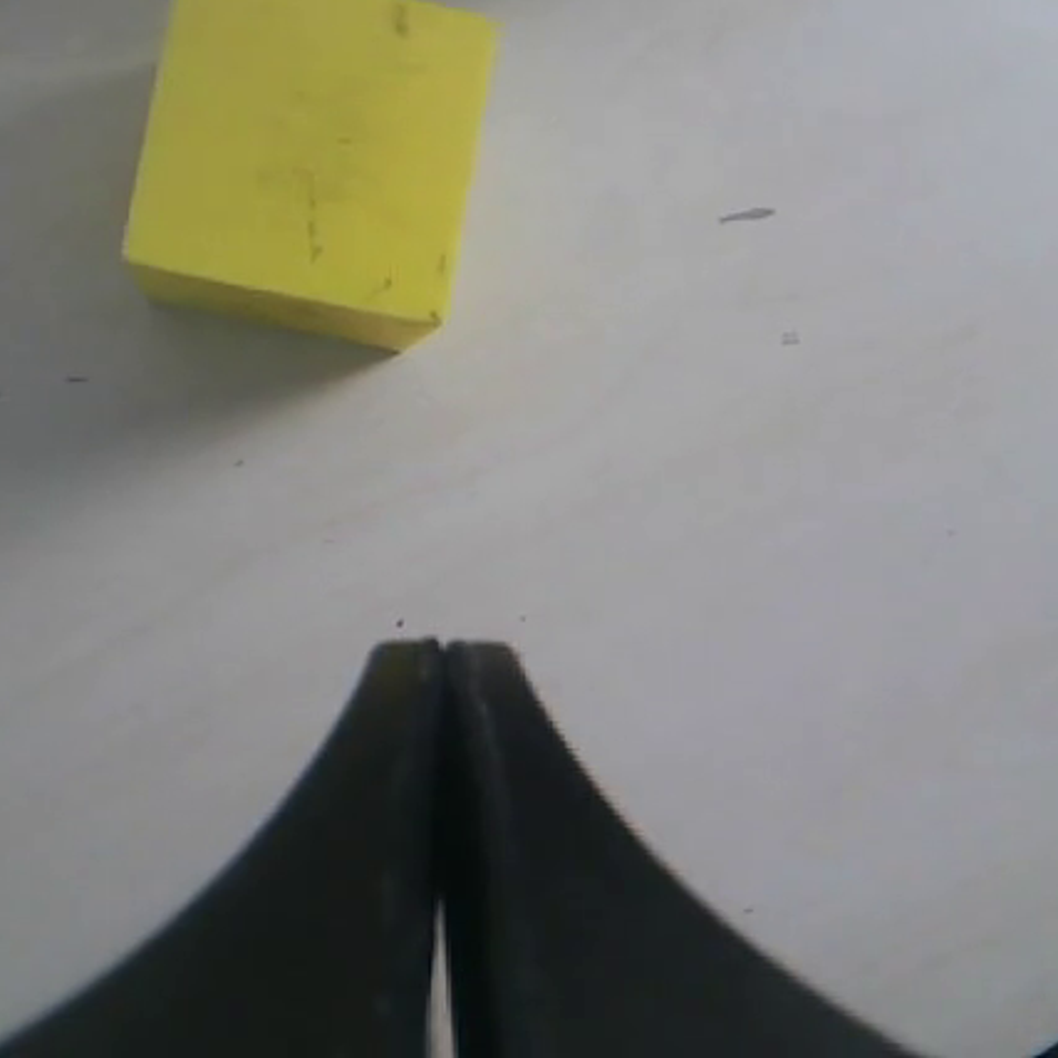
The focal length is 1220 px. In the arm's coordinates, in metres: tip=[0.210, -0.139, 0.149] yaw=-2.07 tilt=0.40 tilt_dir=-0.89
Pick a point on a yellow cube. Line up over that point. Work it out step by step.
Yellow cube: at (315, 110)
Spot straight below the gripper: (333, 550)
Offset right in the picture ≈ -0.008 m
Offset up in the picture ≈ 0.089 m
Picture right, in the arm's axes = (cos(yaw), sin(yaw)) = (cos(-2.07), sin(-2.07)) = (-0.479, -0.878)
Picture up, in the arm's axes = (-sin(yaw), cos(yaw)) = (0.878, -0.479)
Move = offset right × picture right + offset up × picture up = -0.008 × (-0.479, -0.878) + 0.089 × (0.878, -0.479) = (0.082, -0.036) m
Target = tip + move = (0.210, -0.139) + (0.082, -0.036) = (0.292, -0.175) m
Distance to move = √(0.082² + (-0.036)²) = 0.090 m
Lined up to begin with (within 0.02 m)? 0.090 ≥ 0.02, so no
